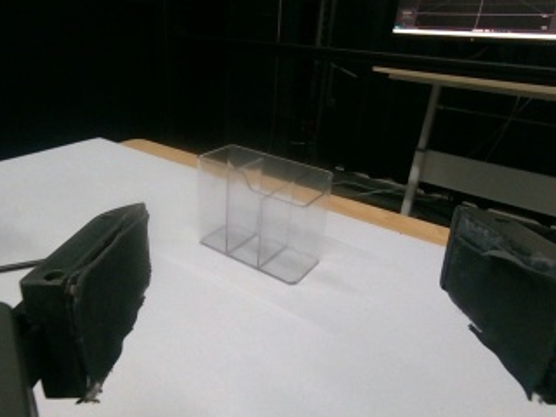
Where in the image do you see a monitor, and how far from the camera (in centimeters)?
(490, 16), 136.3 centimeters

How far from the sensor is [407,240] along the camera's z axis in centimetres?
46.3

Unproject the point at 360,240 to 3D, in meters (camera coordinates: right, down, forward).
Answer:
(0.097, 0.038, 0.454)

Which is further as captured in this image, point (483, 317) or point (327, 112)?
point (327, 112)

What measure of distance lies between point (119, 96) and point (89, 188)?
82.3cm

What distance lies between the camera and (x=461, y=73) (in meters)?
0.964

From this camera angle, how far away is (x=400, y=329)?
1.072ft

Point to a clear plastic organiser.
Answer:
(264,212)

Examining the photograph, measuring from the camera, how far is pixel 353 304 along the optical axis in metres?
0.349

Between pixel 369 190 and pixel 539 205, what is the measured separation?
81.1 cm

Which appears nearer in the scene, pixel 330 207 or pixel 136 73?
pixel 330 207

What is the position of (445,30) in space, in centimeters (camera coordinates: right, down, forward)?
(62.6, -66.8, 144.2)

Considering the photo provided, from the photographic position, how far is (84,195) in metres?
0.500

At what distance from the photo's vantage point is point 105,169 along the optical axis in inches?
23.03

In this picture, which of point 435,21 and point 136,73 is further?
point 435,21

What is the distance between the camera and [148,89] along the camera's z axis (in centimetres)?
130.8

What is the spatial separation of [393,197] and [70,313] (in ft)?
6.977

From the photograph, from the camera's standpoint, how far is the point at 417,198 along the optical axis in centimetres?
204.0

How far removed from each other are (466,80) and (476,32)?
1.363ft
